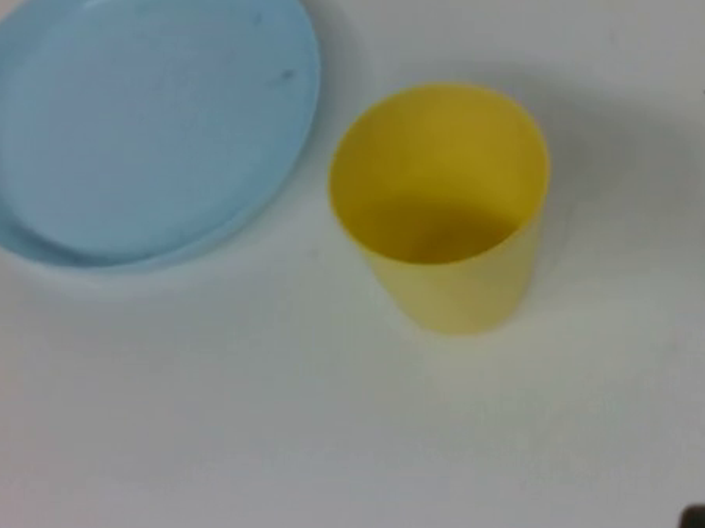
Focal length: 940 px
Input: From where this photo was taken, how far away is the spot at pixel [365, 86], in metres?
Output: It's 0.446 metres away.
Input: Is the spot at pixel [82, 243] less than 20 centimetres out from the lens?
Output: No.
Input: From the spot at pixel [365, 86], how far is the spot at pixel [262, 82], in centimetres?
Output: That's roughly 5.1 centimetres.
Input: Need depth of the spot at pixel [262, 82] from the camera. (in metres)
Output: 0.457 metres.
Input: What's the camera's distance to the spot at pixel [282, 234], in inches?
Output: Somewhere near 16.5 inches.
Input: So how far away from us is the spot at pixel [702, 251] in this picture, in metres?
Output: The depth is 0.380 metres.
